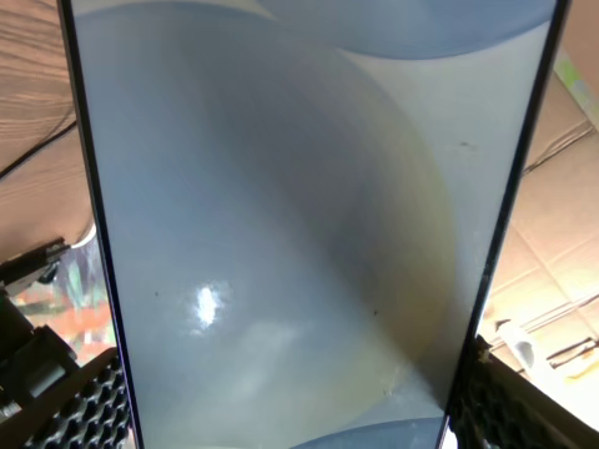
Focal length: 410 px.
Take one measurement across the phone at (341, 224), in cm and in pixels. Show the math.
Physical size ≈ 7.4 cm
Edge pixels: (96, 224), (506, 224)
Apparent size = 506 - 96 = 410 px
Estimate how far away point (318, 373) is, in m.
0.085
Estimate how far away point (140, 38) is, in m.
0.062
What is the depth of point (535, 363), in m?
0.894
